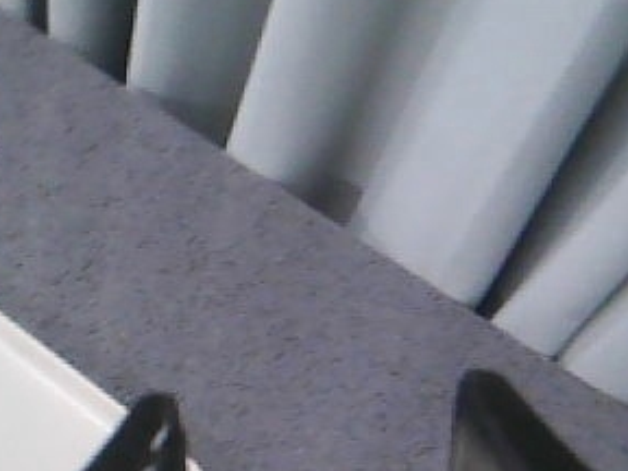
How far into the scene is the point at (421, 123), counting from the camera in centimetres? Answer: Depth: 58.8 cm.
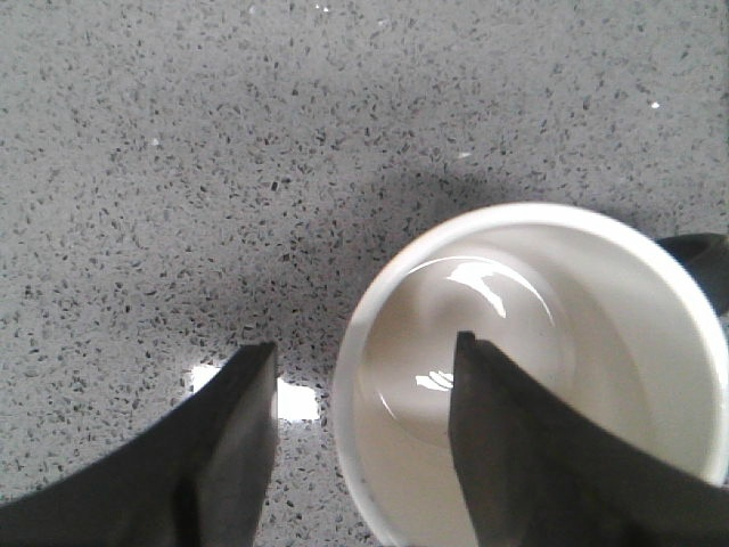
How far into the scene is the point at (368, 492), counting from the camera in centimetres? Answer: Depth: 12.9 cm.
